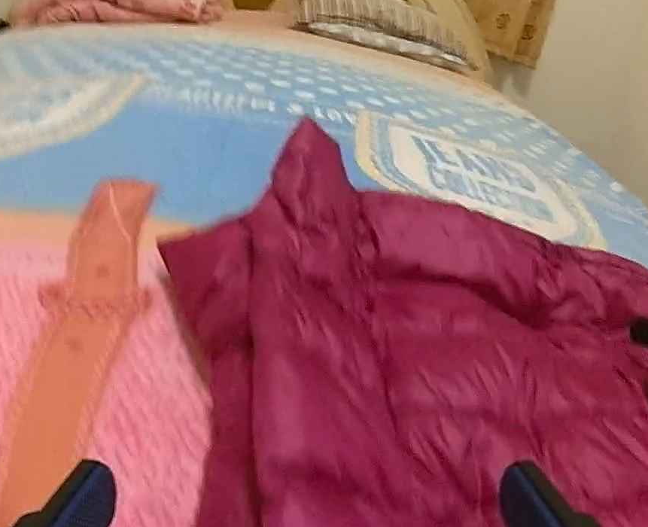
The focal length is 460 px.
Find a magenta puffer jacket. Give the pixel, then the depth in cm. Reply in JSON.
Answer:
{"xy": [422, 421], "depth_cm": 16.5}

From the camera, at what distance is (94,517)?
80mm

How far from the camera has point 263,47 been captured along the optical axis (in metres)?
0.94

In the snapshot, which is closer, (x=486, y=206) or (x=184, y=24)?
(x=486, y=206)

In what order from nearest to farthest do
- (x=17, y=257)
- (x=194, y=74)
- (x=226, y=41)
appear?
(x=17, y=257) < (x=194, y=74) < (x=226, y=41)

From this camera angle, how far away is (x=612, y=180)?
83.5 centimetres

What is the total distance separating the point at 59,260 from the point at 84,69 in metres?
0.52

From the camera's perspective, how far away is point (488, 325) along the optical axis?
22.0 centimetres

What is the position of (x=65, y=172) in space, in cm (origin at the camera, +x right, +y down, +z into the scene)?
(-20.8, -8.1, 32.9)

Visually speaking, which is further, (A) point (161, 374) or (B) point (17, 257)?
(B) point (17, 257)

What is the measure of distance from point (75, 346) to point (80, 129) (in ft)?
0.98

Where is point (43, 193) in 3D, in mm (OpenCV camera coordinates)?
(-210, -60, 299)

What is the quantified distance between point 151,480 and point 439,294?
0.536ft

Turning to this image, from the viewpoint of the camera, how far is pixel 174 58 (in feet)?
2.32

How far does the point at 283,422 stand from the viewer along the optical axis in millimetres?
135

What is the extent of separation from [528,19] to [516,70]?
0.815 feet

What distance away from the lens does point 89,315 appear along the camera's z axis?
8.54 inches

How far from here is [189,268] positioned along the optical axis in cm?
20.6
